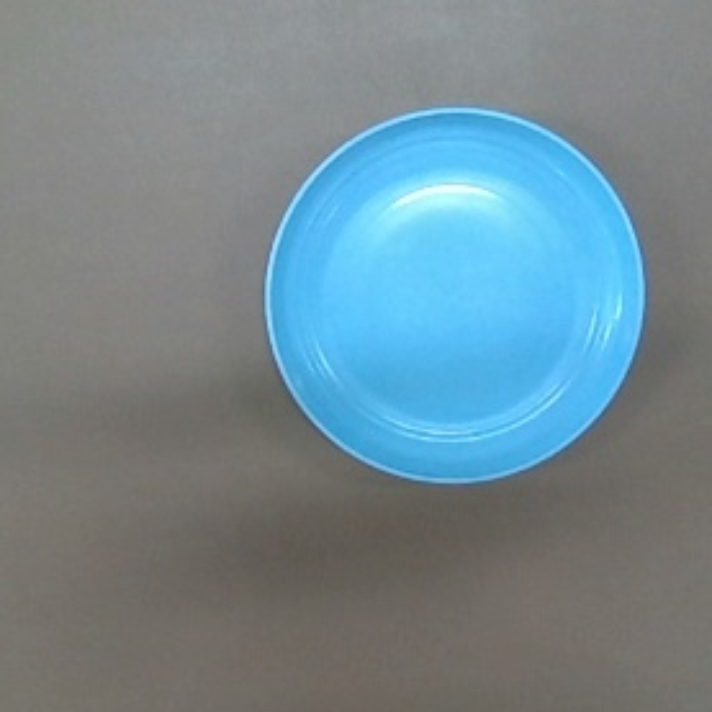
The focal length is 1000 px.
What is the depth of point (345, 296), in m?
0.537
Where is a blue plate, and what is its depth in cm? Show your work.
Position in the image: (456, 289)
Endpoints: (266, 295), (643, 295)
Apparent size = 643 - 266 = 377 px
Physical size ~ 19.6 cm
Depth = focal length * physical size / apparent size = 1000 * 19.6 / 377 = 52.0 cm
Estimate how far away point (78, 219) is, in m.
0.538
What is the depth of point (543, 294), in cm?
53.6
